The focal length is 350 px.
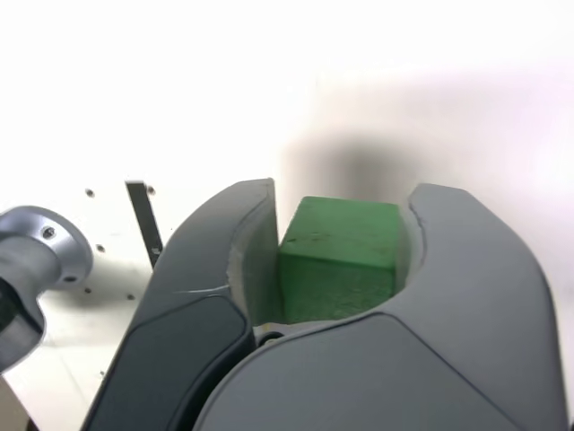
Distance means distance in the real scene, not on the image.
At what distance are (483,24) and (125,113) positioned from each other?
0.294 meters

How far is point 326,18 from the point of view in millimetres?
259

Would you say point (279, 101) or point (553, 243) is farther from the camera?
point (553, 243)

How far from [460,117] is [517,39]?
0.064 metres

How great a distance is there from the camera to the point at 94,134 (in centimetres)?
31.6

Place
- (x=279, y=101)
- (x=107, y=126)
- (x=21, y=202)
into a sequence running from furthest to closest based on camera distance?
(x=21, y=202) > (x=107, y=126) > (x=279, y=101)

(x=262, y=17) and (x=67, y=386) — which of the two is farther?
(x=67, y=386)

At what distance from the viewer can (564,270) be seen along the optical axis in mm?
349

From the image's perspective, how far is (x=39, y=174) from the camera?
0.341m

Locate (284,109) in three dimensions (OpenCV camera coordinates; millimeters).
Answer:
(0, -89, 293)

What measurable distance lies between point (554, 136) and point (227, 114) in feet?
0.898

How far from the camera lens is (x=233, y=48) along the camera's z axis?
0.273 metres

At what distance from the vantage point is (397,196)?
323 millimetres

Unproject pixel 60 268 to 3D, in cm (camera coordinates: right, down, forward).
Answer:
(-23.7, 5.5, 36.7)

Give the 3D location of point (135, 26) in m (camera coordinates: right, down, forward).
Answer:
(-0.116, -0.148, 0.271)

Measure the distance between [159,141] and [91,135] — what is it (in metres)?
0.064

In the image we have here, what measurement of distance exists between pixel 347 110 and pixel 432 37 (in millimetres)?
81

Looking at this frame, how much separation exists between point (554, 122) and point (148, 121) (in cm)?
34.1

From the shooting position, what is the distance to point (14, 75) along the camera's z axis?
296 mm

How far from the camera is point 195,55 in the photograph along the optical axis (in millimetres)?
278

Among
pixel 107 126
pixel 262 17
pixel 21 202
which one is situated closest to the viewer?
pixel 262 17

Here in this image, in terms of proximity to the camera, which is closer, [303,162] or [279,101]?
[279,101]

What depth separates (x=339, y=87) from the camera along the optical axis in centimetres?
28.1
